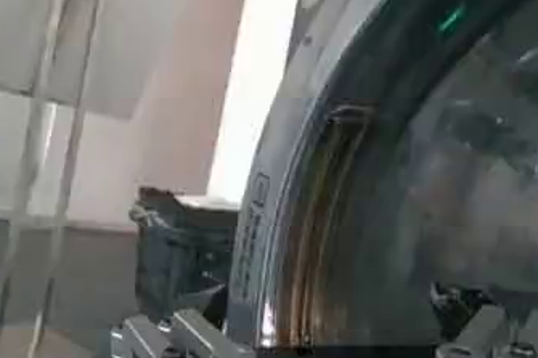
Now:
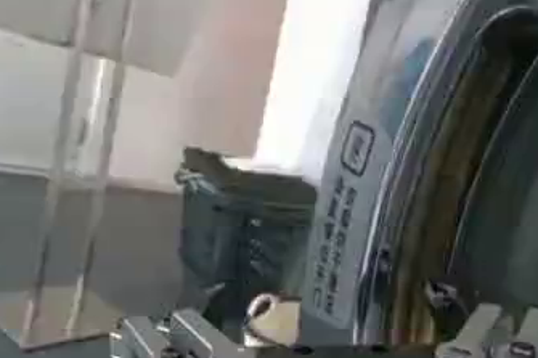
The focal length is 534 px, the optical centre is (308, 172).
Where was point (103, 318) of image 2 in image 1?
[62, 352]
